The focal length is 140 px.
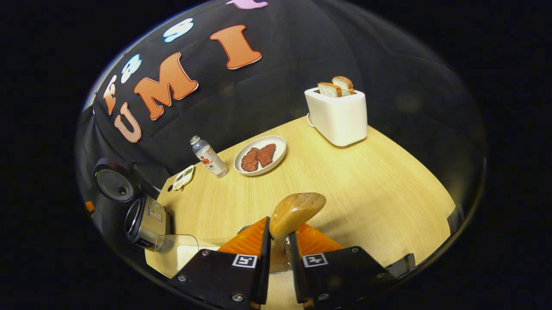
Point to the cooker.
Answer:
[144, 219]

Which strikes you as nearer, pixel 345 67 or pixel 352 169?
pixel 352 169

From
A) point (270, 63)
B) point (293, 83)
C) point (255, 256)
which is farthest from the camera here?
point (293, 83)

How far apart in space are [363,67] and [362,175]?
0.658m

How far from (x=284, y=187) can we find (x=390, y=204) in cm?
28.3

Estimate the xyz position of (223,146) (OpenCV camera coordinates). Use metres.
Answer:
(-0.324, -0.081, 0.778)

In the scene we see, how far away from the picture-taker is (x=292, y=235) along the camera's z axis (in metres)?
0.100

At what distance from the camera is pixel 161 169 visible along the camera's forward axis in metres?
0.840

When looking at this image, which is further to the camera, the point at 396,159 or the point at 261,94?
the point at 261,94

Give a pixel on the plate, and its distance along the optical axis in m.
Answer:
(261, 154), 0.523 m

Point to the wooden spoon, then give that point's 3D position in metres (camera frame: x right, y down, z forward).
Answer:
[296, 213], at (0.014, 0.046, 0.094)

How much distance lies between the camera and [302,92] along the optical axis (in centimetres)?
63.4

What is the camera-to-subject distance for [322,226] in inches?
9.83

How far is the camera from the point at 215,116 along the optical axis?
0.641 meters

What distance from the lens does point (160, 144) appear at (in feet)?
2.180

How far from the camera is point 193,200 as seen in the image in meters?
0.482

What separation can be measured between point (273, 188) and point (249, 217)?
11.6cm

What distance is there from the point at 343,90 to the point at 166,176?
135.2cm

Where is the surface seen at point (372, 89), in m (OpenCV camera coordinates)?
(0.519, -0.430, 0.531)

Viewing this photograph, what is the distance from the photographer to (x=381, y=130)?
0.677m
